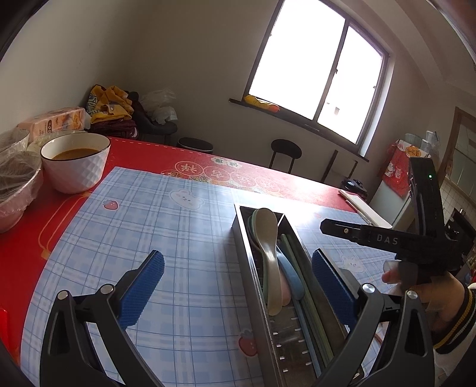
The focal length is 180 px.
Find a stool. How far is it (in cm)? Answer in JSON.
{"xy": [187, 143], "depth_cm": 108.2}
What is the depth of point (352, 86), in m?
1.31
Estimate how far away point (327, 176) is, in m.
1.61
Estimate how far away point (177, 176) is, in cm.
39.1
